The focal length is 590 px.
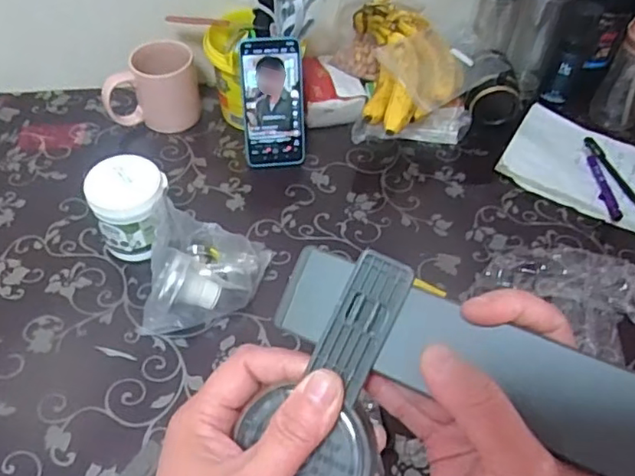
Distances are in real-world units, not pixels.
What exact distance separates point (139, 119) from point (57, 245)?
0.761ft

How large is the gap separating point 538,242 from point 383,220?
0.196 m

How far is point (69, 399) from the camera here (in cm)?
60.1

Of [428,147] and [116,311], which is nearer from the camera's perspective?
[116,311]

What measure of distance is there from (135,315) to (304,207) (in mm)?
251

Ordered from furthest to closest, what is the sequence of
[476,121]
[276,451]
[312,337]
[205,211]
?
[476,121]
[205,211]
[312,337]
[276,451]

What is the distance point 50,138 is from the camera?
840 millimetres

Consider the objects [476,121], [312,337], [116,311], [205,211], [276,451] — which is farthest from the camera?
[476,121]

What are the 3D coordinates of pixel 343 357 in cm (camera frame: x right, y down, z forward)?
(1.1, 5.0, 24.8)

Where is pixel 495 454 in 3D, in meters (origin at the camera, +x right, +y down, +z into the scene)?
(0.063, 0.077, 0.212)

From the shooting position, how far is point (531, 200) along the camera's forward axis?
79.6 centimetres

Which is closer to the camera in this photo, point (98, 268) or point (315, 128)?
point (98, 268)

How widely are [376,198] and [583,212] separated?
0.884 feet

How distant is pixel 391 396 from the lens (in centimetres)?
26.2

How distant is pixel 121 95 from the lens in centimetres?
92.6

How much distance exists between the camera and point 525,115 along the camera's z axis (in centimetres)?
87.1

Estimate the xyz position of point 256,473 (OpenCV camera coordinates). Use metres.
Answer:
(-0.023, 0.089, 0.224)

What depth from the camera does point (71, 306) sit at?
2.203ft

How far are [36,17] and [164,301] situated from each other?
78.3cm

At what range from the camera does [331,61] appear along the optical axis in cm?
89.2

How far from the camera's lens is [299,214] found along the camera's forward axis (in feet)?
2.517

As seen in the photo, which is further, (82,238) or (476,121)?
(476,121)

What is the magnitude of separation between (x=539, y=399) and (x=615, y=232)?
63.8 centimetres
